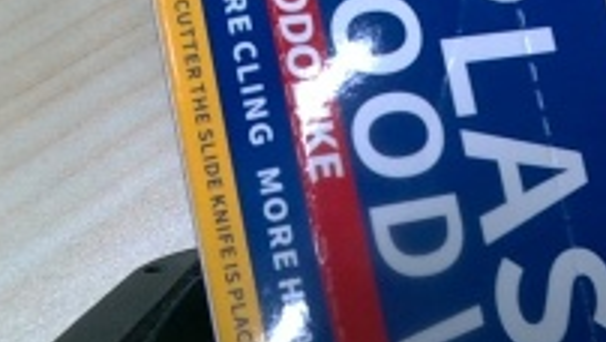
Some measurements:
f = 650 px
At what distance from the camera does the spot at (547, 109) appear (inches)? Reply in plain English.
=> The spot at (547, 109) sits 2.9 inches from the camera.
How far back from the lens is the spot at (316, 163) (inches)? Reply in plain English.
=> The estimated depth of the spot at (316, 163) from the camera is 2.8 inches.
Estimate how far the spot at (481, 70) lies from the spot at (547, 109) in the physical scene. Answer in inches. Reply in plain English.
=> The distance separating the spot at (547, 109) and the spot at (481, 70) is roughly 0.4 inches.
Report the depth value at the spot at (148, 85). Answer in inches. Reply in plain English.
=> Looking through the camera, the spot at (148, 85) is about 5.0 inches away.
